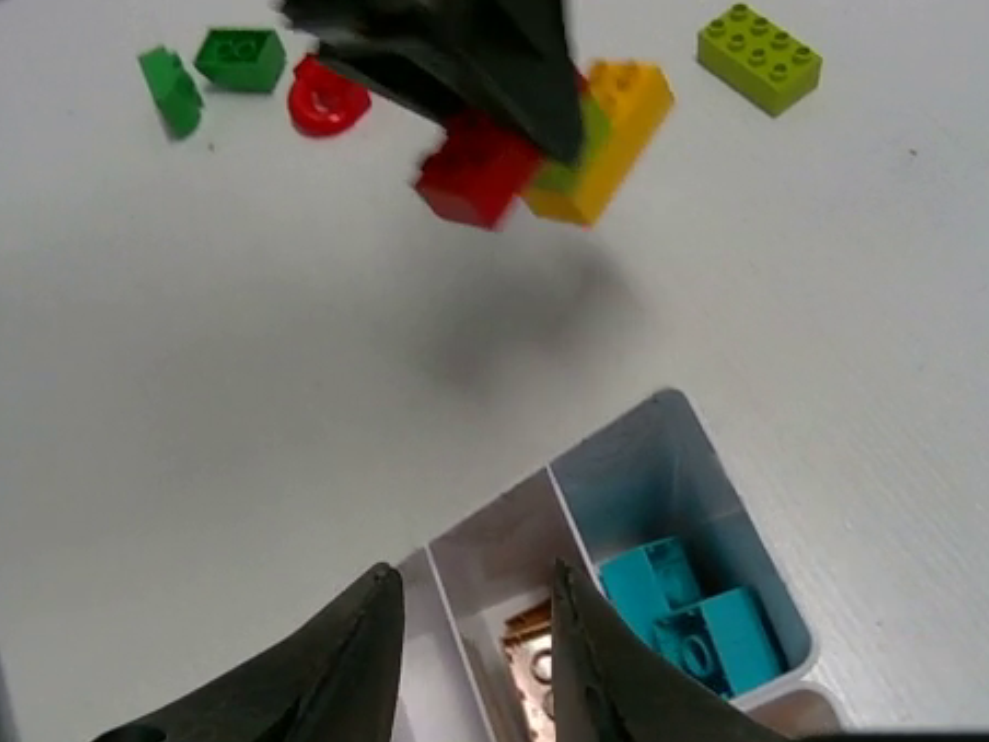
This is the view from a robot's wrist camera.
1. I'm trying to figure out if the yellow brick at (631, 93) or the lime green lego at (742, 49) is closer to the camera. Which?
yellow brick
